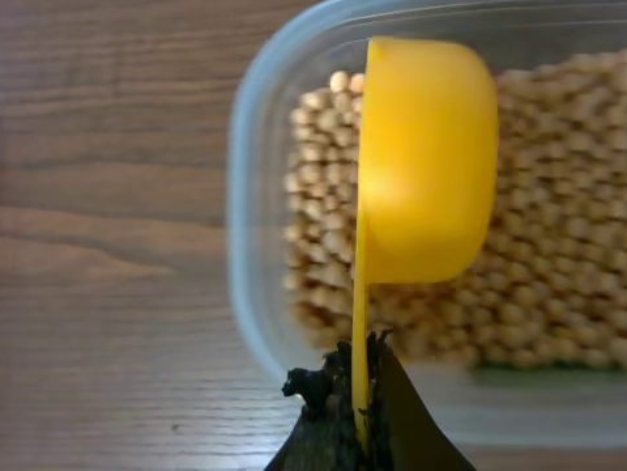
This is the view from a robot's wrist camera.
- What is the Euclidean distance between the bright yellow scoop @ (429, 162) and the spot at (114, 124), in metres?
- 0.164 m
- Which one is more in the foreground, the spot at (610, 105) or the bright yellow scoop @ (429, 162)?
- the bright yellow scoop @ (429, 162)
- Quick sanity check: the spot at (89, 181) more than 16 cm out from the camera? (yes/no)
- yes
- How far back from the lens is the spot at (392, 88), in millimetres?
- 100 mm
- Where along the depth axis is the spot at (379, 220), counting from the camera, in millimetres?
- 98 mm
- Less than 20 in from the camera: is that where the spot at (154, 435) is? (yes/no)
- yes
